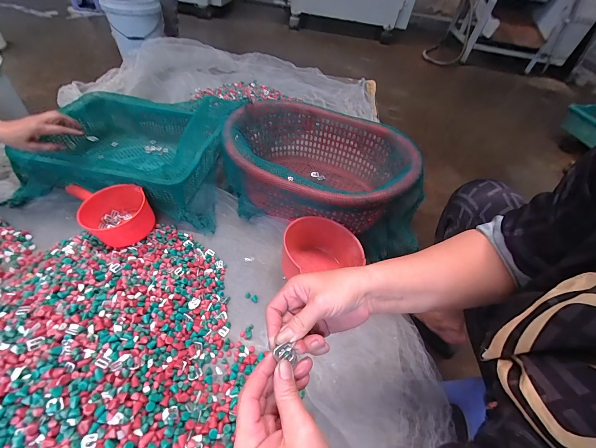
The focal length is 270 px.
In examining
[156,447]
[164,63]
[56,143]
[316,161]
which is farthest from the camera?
[164,63]

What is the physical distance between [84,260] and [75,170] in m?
0.25

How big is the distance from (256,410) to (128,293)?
0.47m

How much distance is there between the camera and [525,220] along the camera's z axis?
0.859ft

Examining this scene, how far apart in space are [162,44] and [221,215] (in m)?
1.07

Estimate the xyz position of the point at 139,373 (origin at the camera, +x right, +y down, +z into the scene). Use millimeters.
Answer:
(-277, 260, 470)

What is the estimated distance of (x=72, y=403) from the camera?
1.353 ft

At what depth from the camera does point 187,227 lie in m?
0.73

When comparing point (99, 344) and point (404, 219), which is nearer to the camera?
point (99, 344)

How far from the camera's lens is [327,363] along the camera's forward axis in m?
0.53

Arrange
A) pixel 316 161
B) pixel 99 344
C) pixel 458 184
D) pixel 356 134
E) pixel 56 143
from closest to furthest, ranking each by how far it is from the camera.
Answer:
pixel 99 344 → pixel 56 143 → pixel 356 134 → pixel 316 161 → pixel 458 184

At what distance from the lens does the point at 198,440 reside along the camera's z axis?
444mm

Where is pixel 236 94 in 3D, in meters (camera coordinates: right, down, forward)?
(-0.267, -0.562, 1.174)

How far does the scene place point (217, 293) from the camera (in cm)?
61.9

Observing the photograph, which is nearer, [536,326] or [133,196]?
[536,326]

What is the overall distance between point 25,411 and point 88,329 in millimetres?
126

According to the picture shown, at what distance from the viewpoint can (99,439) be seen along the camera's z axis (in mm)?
403

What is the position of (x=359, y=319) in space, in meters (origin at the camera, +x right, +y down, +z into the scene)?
(0.065, 0.101, 0.285)

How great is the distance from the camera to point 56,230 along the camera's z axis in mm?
680

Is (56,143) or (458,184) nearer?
(56,143)

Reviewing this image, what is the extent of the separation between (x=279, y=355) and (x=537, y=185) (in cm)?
152.8

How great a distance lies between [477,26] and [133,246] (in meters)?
2.80

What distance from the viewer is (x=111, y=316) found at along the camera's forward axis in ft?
1.69
